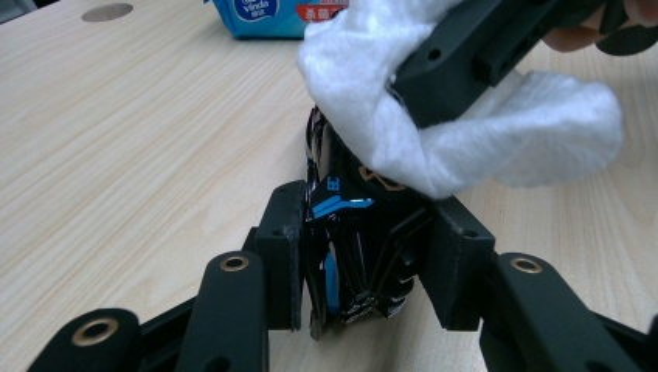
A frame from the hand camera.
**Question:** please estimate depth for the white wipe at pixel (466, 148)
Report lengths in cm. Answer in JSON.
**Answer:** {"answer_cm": 7.3}

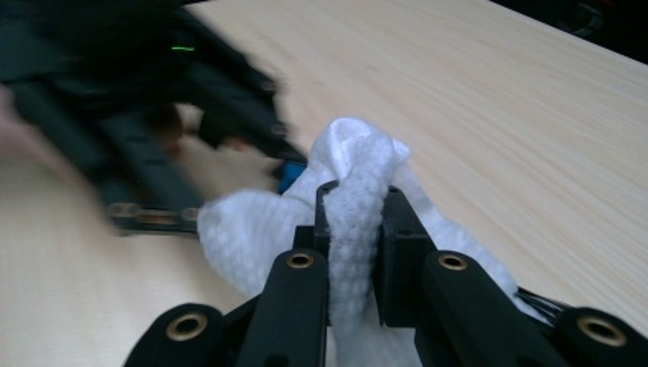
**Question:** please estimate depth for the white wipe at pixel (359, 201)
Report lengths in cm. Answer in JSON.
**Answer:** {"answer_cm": 8.2}

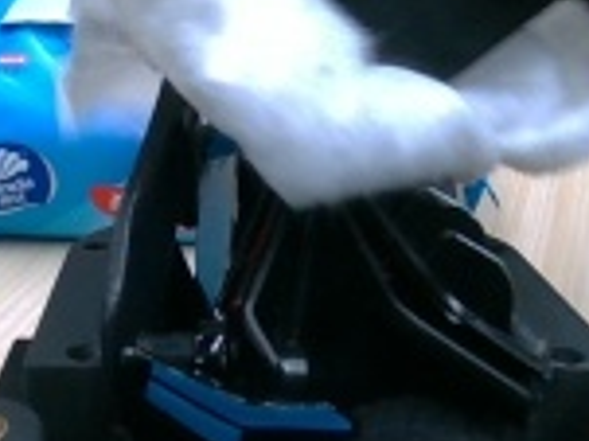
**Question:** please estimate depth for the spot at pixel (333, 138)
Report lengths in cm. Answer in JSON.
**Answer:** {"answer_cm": 7.6}

